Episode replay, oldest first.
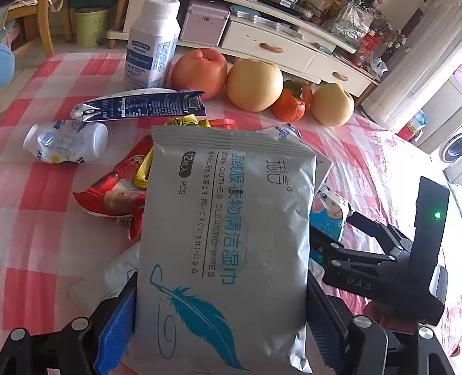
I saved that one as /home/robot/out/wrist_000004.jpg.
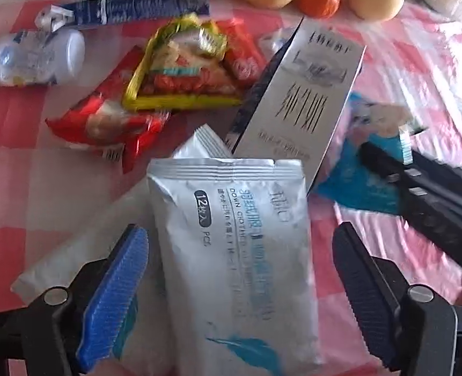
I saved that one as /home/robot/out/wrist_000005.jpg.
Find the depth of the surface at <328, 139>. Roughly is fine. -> 20 cm
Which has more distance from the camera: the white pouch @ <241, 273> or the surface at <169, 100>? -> the surface at <169, 100>
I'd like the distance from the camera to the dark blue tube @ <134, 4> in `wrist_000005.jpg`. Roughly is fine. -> 22 cm
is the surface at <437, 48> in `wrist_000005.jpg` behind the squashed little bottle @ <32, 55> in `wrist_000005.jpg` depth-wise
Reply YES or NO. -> YES
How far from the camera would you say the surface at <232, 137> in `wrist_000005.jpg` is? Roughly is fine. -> 21 cm
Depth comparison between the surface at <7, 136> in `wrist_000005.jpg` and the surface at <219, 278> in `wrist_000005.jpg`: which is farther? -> the surface at <7, 136> in `wrist_000005.jpg`
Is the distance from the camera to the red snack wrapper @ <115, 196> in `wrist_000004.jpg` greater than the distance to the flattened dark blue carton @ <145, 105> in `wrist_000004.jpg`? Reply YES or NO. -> NO
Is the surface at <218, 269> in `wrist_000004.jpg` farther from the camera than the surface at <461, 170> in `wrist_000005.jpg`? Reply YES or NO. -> NO
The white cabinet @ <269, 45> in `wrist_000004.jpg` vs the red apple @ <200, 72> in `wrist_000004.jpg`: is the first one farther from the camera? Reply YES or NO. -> YES
